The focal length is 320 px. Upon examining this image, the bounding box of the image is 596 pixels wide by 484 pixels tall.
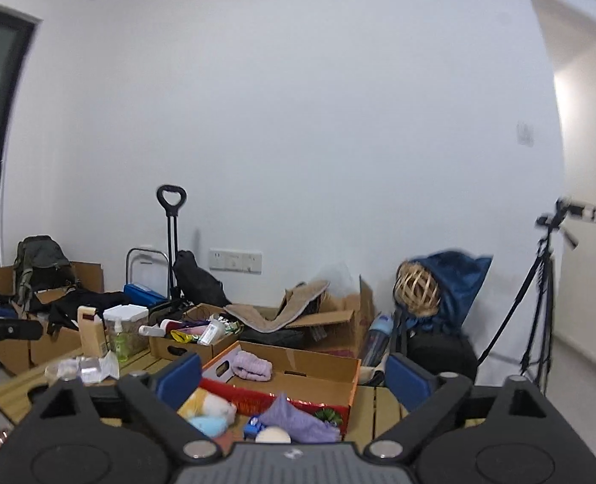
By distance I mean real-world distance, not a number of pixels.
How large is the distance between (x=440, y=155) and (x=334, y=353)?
902 mm

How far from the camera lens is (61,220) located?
1.63 meters

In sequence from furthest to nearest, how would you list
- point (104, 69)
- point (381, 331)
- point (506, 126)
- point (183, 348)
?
point (104, 69)
point (506, 126)
point (381, 331)
point (183, 348)

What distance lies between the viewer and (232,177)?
1.39 metres

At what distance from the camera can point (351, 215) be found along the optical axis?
1287 mm

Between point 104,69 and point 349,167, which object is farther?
point 104,69

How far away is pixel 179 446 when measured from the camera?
0.05 metres

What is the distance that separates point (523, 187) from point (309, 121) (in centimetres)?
97.8

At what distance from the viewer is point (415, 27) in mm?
1176

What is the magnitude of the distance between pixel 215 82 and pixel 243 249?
84.4cm

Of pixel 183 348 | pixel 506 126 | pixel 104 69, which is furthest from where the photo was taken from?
pixel 104 69

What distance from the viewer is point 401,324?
0.95m

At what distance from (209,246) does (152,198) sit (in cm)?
41.6

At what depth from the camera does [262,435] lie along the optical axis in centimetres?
45.4

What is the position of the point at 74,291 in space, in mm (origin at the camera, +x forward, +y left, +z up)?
(1118, 973, -185)

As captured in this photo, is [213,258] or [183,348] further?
[213,258]

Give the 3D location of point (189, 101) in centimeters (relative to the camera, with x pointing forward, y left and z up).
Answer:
(141.6, 53.0, 72.0)

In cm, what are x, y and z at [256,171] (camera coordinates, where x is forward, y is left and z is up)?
(136.5, 18.1, 31.3)

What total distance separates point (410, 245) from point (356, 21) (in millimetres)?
1093

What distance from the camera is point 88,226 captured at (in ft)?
5.20

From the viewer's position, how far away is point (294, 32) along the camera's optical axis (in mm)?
1295

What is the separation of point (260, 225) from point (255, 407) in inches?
35.76
